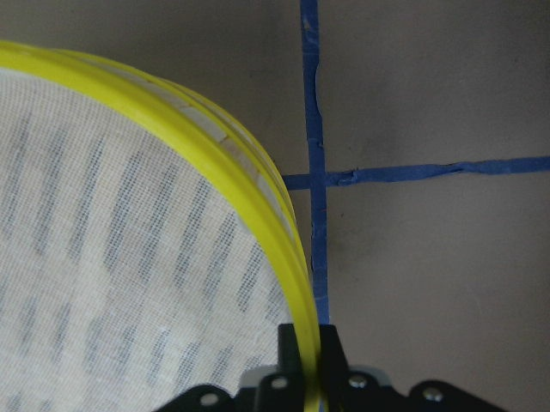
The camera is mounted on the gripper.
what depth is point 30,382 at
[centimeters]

Close to 18.3 cm.

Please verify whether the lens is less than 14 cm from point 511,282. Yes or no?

No.

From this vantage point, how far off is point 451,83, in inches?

Depth: 9.6 in.

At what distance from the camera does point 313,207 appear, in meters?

Point 313,207 sits about 0.261 m away.

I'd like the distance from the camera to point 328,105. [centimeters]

Looks like 24.4 cm.

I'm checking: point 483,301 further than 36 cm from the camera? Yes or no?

No.

